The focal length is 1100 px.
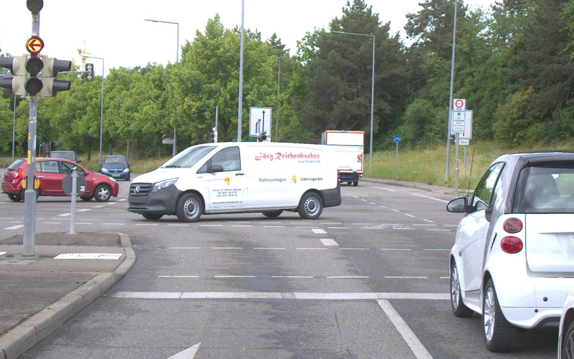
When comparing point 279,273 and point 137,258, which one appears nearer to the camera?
point 279,273

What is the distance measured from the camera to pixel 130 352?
27.6 ft

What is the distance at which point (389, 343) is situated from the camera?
8.96 m

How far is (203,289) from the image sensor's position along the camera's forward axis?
1241 cm

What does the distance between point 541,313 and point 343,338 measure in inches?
69.7

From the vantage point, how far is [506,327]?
8139mm

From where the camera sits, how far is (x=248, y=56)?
69.5 m

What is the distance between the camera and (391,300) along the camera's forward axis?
11.6m

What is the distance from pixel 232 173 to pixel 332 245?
7246 mm

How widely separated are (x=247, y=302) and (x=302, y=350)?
9.38ft

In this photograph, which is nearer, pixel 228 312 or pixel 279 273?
pixel 228 312

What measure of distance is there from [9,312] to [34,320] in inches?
21.5

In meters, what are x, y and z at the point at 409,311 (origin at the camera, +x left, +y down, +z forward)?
(-1.21, 1.29, 10.83)

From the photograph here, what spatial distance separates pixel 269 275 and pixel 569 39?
69.6 meters

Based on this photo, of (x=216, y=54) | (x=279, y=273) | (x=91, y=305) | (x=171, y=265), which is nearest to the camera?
(x=91, y=305)

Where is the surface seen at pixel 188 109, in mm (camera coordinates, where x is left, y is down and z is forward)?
(6548, -4612, 73201)

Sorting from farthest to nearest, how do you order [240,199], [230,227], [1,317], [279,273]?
1. [240,199]
2. [230,227]
3. [279,273]
4. [1,317]

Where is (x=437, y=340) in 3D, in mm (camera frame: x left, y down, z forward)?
(-1242, 1323, 9100)

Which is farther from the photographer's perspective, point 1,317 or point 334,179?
point 334,179

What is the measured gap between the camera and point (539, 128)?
77.8 metres

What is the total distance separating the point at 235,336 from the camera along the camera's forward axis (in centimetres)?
923

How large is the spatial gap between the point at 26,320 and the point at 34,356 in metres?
0.89

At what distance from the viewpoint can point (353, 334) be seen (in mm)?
9377
